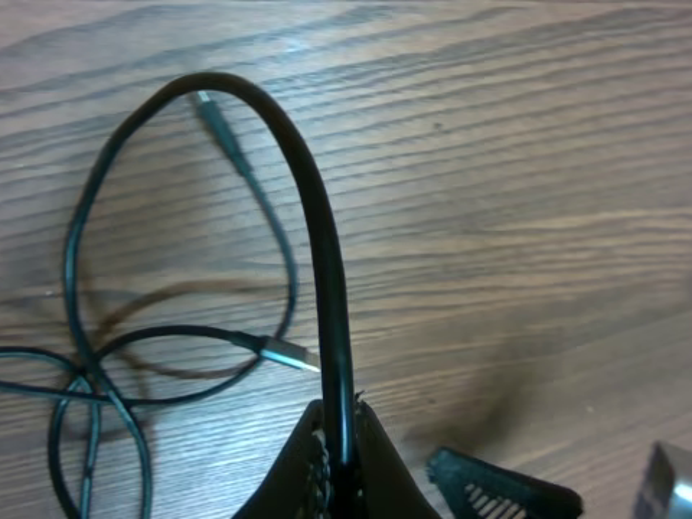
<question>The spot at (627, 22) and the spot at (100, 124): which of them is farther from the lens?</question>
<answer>The spot at (627, 22).</answer>
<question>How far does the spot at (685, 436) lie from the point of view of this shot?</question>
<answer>About 36.5 cm.</answer>
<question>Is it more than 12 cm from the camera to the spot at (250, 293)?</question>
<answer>Yes.</answer>
